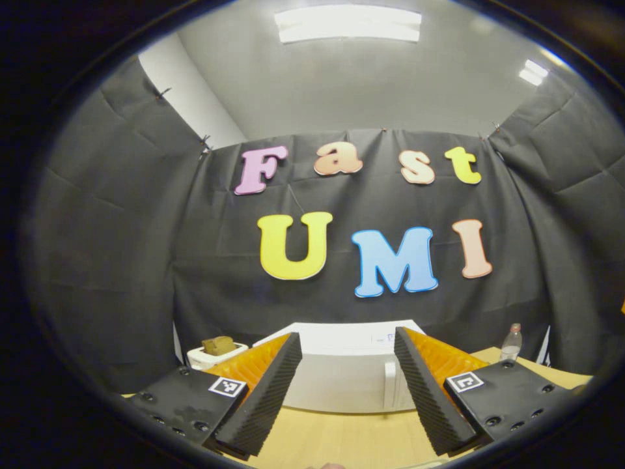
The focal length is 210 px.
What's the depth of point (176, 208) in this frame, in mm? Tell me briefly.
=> From the viewpoint of this photo, point (176, 208) is 980 millimeters away.
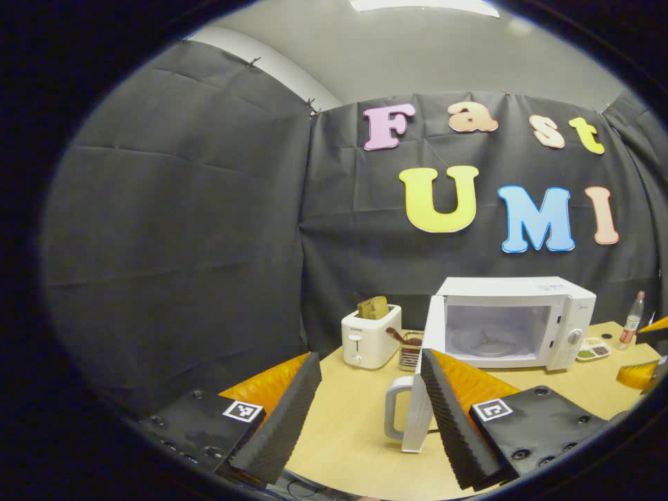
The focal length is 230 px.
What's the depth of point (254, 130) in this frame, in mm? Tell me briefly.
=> From the viewpoint of this photo, point (254, 130) is 832 millimeters away.
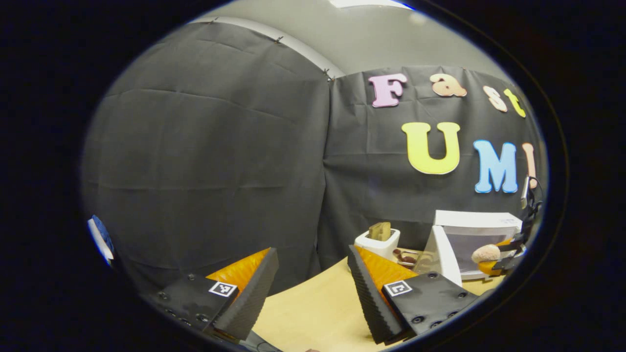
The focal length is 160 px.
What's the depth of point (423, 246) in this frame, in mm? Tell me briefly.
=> From the viewpoint of this photo, point (423, 246) is 587 millimeters away.
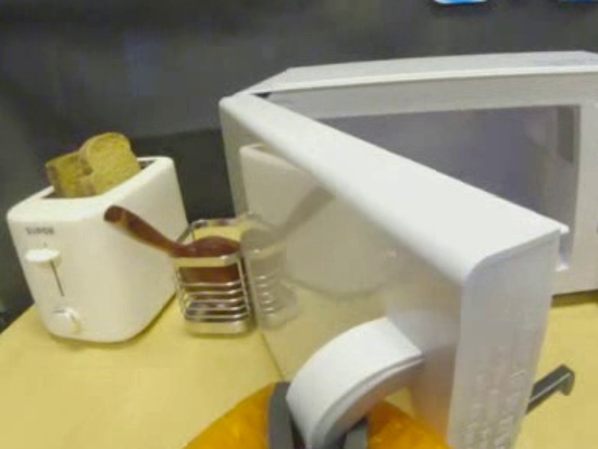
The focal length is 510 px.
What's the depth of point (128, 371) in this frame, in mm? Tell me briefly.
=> From the viewpoint of this photo, point (128, 371) is 455 millimeters away.
